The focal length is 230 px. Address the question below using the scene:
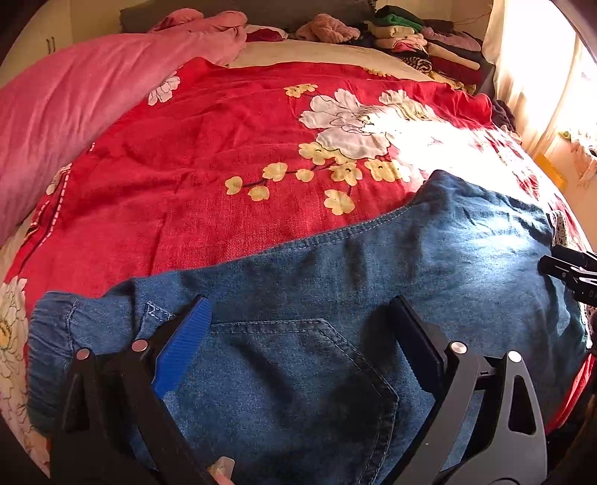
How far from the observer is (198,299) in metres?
0.096

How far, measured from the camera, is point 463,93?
0.350m

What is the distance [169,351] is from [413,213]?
150mm

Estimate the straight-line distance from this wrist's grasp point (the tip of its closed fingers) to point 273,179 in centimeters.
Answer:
8.8

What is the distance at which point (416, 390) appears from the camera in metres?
0.079

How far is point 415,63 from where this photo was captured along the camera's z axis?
106.9 cm

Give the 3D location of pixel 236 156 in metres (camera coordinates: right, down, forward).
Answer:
(-0.052, -0.070, 0.182)

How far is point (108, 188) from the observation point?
16.0 centimetres

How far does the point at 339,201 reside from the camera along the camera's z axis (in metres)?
0.158

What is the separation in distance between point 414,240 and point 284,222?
8.1cm

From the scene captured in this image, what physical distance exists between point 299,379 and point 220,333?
0.136ft

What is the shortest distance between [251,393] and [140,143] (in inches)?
9.76

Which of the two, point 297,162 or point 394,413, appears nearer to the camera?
point 394,413

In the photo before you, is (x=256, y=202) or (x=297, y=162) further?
(x=297, y=162)

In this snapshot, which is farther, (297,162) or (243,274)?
(297,162)

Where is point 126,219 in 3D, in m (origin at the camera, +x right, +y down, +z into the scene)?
(-0.137, -0.015, 0.146)

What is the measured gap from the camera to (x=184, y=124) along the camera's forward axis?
20.1cm

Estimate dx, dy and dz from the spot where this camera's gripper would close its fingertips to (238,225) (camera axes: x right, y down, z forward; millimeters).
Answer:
(-37, -43, 13)

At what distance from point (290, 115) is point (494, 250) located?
0.771ft

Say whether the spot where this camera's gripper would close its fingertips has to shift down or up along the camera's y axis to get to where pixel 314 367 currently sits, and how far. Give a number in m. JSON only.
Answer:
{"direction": "down", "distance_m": 0.020}

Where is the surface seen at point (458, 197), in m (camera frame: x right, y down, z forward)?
(0.127, -0.032, 0.147)

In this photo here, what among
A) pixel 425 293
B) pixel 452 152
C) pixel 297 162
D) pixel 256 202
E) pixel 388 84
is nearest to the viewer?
pixel 425 293

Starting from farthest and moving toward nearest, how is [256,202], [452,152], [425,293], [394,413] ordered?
[452,152] → [256,202] → [425,293] → [394,413]

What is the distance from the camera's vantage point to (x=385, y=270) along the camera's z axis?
114mm

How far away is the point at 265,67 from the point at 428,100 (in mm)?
333

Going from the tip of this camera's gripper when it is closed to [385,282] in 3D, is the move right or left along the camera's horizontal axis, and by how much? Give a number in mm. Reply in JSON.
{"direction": "right", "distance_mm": 45}

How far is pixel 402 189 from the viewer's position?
0.169 m
